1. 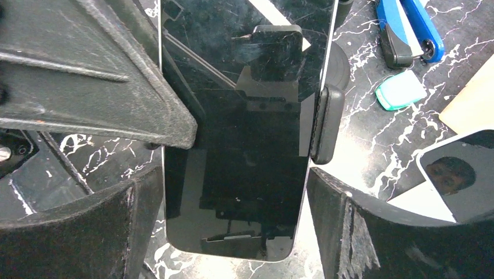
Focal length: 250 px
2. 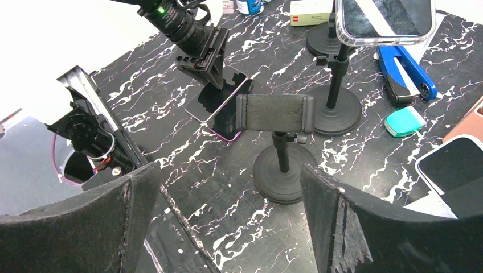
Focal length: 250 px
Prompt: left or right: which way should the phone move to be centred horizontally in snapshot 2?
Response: Left

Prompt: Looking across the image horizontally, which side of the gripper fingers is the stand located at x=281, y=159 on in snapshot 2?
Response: Right

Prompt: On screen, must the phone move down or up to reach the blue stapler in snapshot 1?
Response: Up

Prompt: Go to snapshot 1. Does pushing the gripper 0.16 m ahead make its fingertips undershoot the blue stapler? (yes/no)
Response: Yes

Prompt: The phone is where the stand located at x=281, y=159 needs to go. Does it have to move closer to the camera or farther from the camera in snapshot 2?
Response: Closer

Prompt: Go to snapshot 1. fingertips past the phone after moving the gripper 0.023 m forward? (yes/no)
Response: No

